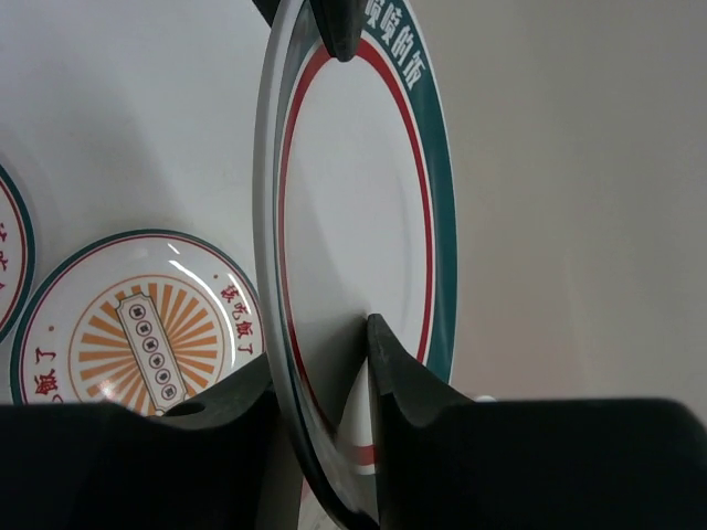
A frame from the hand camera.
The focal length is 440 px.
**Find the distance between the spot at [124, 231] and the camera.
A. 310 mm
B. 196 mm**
A. 310 mm

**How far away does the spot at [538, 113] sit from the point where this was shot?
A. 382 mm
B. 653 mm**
A. 382 mm

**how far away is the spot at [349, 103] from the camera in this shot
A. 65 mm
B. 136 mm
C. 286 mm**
B. 136 mm

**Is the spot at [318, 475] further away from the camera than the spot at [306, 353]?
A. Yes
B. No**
B. No

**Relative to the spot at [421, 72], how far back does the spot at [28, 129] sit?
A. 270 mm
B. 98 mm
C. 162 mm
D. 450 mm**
B. 98 mm

